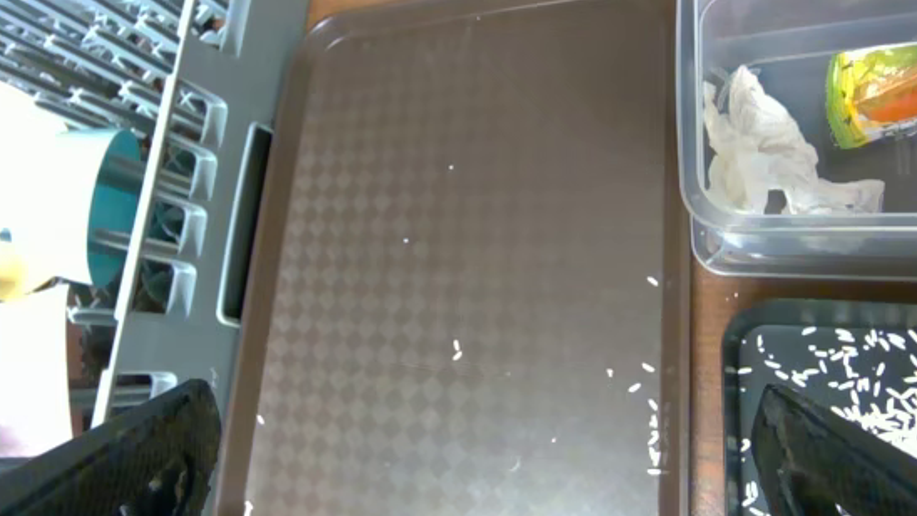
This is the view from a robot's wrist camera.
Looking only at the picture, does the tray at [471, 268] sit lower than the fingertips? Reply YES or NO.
NO
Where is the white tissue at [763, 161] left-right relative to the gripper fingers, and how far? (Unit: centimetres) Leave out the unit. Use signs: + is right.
14.5
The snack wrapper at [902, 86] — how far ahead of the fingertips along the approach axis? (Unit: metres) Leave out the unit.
0.198
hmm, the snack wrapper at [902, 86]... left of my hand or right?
right
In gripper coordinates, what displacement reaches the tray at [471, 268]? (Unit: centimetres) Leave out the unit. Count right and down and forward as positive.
-0.7, 9.4, 23.3
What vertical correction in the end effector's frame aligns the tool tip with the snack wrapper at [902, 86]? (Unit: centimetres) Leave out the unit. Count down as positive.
-2.7
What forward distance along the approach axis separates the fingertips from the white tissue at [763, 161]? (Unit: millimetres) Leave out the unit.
196
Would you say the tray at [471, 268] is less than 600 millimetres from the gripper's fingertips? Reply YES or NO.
YES
